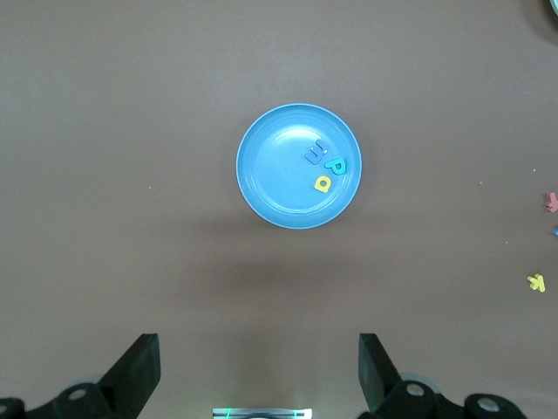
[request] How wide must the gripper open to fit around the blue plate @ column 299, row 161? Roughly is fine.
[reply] 20 cm
